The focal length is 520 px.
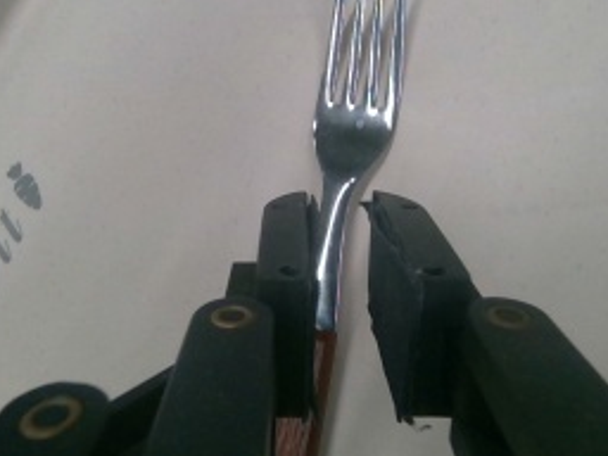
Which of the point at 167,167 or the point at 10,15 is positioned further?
the point at 10,15

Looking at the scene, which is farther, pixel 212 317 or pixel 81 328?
pixel 81 328

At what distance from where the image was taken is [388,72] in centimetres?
15.5

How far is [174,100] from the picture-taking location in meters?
0.168

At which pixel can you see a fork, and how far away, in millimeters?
(357, 100), 155 millimeters

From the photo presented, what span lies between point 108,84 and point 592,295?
0.161m

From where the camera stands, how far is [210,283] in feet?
0.505

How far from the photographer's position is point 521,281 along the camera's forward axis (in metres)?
0.138

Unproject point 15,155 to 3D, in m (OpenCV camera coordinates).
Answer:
(-0.101, -0.025, 0.176)

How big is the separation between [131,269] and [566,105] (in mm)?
136

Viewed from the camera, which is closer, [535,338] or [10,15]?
[535,338]

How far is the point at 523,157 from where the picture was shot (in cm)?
14.4

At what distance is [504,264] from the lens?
13.9cm

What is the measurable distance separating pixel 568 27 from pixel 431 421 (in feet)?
0.382

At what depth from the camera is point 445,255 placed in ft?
0.271

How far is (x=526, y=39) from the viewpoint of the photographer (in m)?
0.149

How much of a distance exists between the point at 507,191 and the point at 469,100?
0.094ft

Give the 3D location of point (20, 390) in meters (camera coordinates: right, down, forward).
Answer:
(-0.089, 0.051, 0.160)
